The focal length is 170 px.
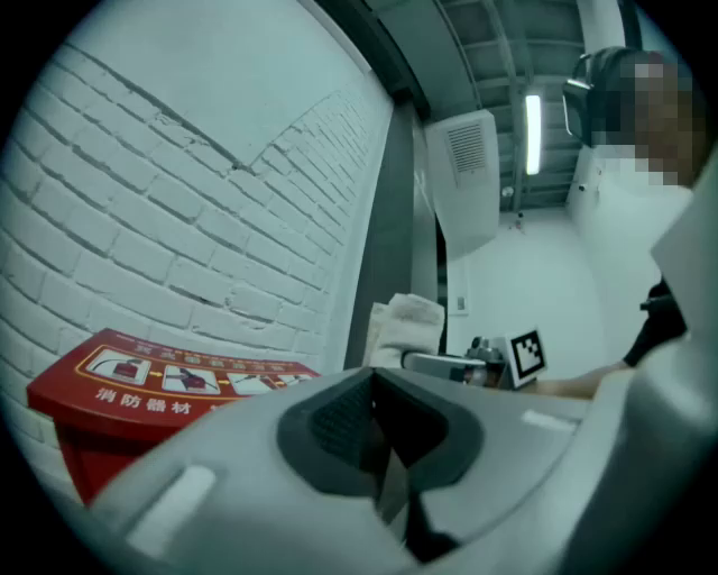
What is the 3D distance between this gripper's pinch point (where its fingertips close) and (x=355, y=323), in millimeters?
421

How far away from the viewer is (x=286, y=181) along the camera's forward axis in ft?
1.38

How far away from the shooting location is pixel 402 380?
94mm

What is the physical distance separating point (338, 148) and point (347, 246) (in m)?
0.45

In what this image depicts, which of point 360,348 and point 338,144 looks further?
point 338,144

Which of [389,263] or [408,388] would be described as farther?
[389,263]

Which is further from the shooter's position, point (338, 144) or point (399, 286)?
point (338, 144)

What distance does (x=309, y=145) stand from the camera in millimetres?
484

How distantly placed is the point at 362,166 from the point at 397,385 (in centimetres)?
98.2

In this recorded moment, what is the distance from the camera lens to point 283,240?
0.42 m

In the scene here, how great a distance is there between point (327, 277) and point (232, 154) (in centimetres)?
43.7

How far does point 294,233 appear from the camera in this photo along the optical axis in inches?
17.63

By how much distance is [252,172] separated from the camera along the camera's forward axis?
334mm

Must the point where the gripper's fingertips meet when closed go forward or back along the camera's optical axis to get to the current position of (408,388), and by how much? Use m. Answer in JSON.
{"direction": "back", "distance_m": 0.027}

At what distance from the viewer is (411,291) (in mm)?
486

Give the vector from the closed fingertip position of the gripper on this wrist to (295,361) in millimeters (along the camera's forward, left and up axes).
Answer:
(311, 194, -152)

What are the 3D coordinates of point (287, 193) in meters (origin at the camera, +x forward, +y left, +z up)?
(0.427, 0.218, 0.265)

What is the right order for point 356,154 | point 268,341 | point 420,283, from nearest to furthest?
1. point 268,341
2. point 420,283
3. point 356,154

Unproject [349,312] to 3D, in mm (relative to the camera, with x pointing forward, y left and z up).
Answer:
(556, 48, -90)

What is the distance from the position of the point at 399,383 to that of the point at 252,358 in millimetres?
376

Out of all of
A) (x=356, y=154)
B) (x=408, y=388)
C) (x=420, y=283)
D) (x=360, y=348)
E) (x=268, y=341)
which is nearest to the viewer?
(x=408, y=388)

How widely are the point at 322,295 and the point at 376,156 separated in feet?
3.23

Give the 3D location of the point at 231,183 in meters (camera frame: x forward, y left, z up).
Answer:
(0.293, 0.302, 0.234)

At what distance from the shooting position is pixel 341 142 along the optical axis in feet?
2.11

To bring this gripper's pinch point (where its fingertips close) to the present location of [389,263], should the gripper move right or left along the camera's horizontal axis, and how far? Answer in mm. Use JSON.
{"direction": "right", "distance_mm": 78}

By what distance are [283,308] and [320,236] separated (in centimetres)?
26.2

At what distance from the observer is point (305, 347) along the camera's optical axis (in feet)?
1.48
